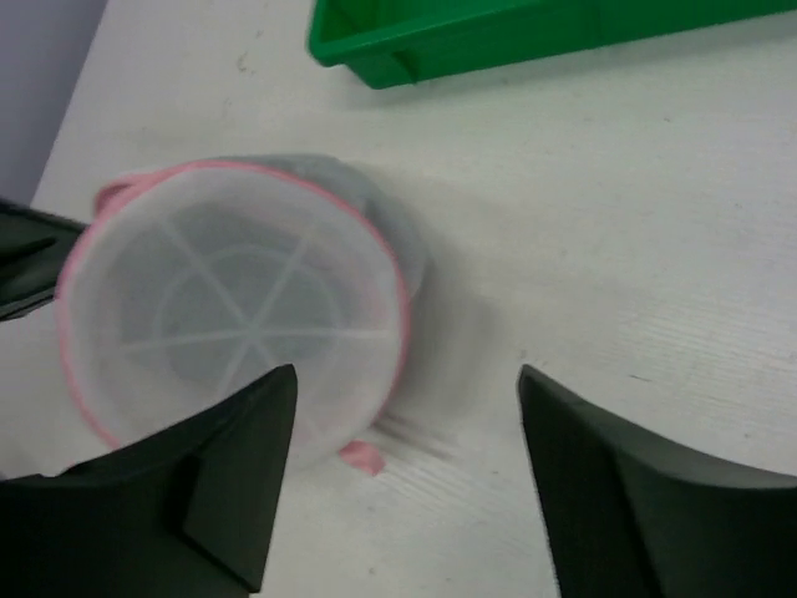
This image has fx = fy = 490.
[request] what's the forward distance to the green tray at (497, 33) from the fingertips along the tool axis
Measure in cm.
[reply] 23.3
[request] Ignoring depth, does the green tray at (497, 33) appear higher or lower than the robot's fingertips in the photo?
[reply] higher
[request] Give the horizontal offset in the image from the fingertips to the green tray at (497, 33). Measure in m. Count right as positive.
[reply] 0.055
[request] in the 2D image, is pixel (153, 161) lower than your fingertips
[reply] no
